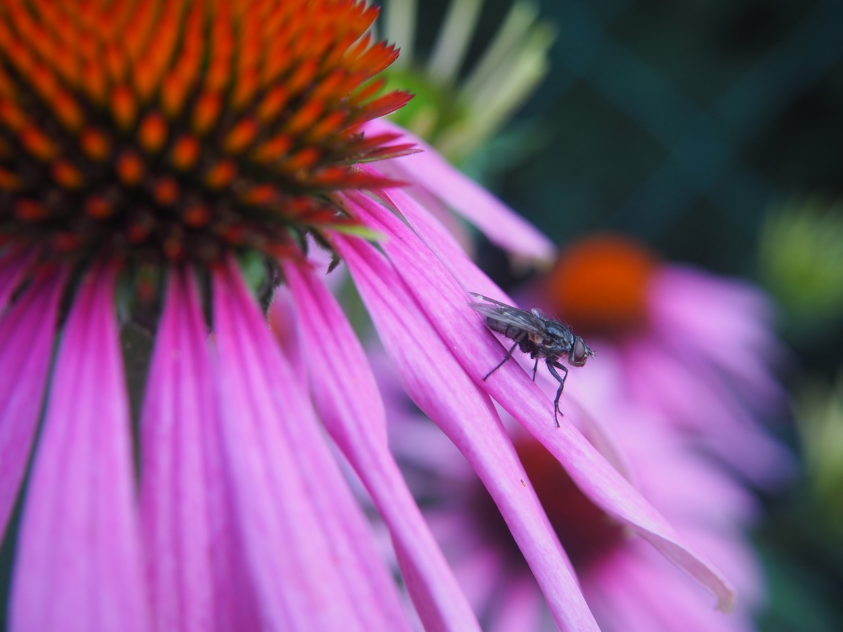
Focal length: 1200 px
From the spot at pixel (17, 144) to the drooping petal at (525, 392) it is 3 centimetres.
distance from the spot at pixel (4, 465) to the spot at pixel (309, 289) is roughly 2 centimetres
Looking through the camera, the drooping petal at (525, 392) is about 7 centimetres away.
